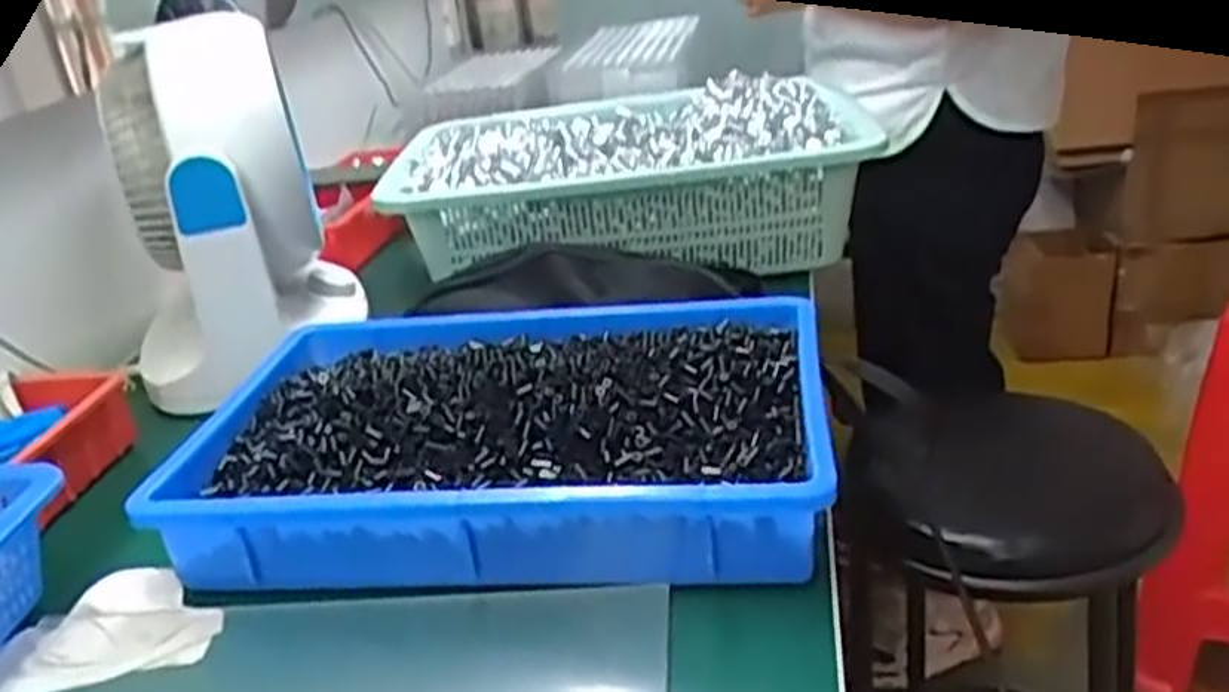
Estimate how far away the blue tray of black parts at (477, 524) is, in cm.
63.0
